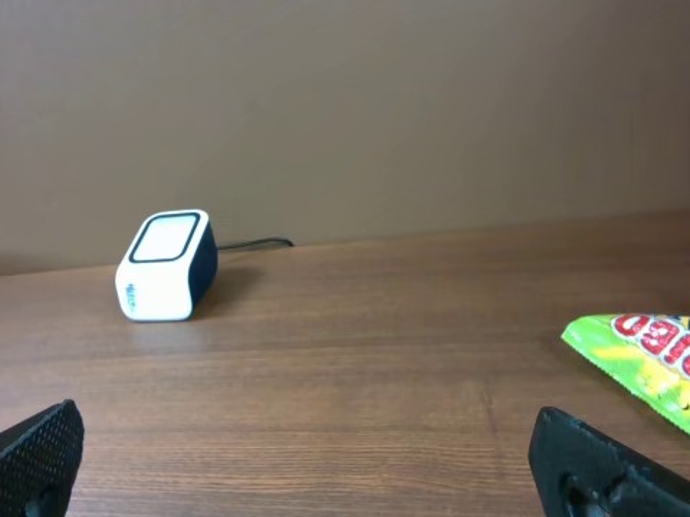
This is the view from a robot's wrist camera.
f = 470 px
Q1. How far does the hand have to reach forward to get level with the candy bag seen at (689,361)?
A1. About 17.2 centimeters.

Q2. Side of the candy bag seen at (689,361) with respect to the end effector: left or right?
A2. Right.

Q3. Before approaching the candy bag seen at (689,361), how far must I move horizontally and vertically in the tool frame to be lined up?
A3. 24.5 centimeters right / 11.3 centimeters down.

